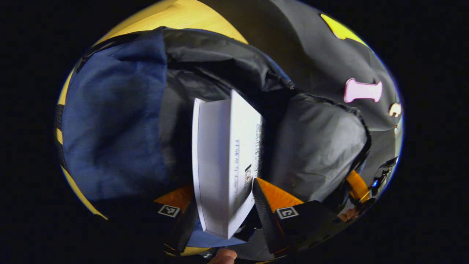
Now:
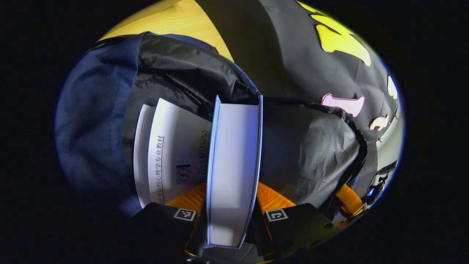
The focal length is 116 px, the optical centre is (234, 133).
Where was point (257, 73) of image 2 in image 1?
[282, 61]
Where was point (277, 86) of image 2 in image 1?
[304, 73]
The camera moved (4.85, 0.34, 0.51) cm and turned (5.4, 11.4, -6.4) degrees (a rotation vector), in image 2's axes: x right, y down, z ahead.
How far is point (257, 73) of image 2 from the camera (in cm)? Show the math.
Same point in image 1: (282, 61)
Lens distortion: too large to triangulate
Depth ≈ 34.7 cm
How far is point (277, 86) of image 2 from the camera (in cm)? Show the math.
Same point in image 1: (304, 73)
Lens distortion: too large to triangulate
Depth ≈ 35.4 cm
